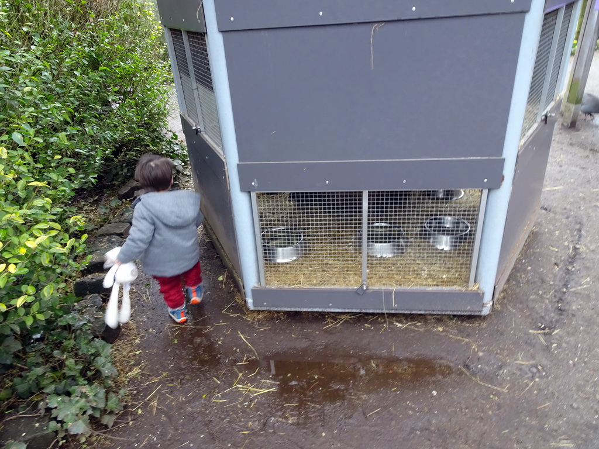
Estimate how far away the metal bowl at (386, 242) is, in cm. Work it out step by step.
Opposite edges: (367, 241), (406, 241)
Actual span ≈ 30.1 cm
Span in pixels = 406 - 367 = 39 px
Focal length ≈ 450 px
Depth = focal length × actual span / span in pixels = 450 × 30.1 / 39 = 347.3 cm
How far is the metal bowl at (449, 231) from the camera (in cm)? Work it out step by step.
Opposite edges: (421, 233), (469, 233)
Actual span ≈ 36.3 cm
Span in pixels = 469 - 421 = 48 px
Depth = focal length × actual span / span in pixels = 450 × 36.3 / 48 = 340.3 cm
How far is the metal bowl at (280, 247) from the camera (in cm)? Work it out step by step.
Opposite edges: (261, 244), (304, 244)
Actual span ≈ 33.1 cm
Span in pixels = 304 - 261 = 43 px
Depth = focal length × actual span / span in pixels = 450 × 33.1 / 43 = 346.4 cm
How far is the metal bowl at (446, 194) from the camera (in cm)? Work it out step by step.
Opposite edges: (424, 194), (464, 194)
Actual span ≈ 33.3 cm
Span in pixels = 464 - 424 = 40 px
Depth = focal length × actual span / span in pixels = 450 × 33.3 / 40 = 374.6 cm
